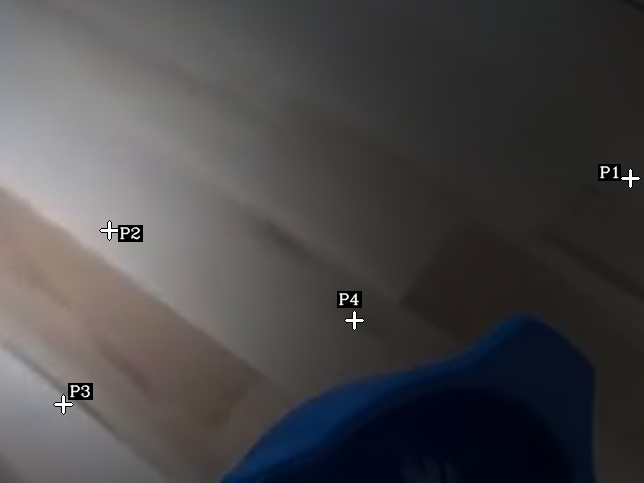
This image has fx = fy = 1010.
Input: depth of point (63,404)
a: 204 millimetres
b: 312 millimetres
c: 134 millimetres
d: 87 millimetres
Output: b
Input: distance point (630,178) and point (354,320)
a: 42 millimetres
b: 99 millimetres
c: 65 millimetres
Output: b
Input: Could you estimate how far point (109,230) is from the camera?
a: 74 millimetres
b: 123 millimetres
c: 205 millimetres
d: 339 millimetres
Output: d
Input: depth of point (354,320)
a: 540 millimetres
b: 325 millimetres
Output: b
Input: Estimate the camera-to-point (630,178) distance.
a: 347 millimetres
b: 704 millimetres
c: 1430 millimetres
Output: a
